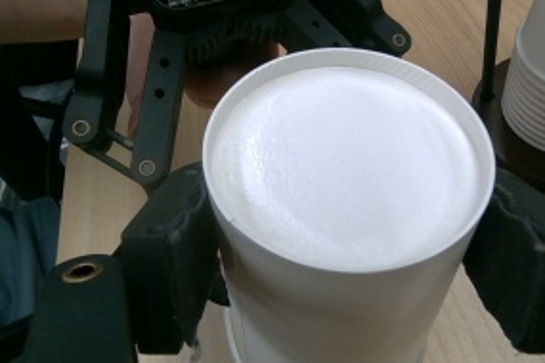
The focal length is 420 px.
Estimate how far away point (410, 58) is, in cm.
31.0
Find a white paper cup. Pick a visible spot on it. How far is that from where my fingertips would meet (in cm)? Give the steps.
Where the fingertips would meet: at (336, 192), depth ≈ 11.2 cm
White paper cup: at (350, 161), depth ≈ 8.2 cm
Ahead = object depth − fingertip depth = 8.2 − 11.2 = -3.0 cm
Right of the fingertips ≈ 0.1 cm
Down from the fingertips ≈ -0.8 cm
Total distance = √(ahead² + right² + down²) = √((-3.0)² + 0.1² + (-0.8)²) = 3.1 cm
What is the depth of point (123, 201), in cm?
29.7
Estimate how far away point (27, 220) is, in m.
0.340
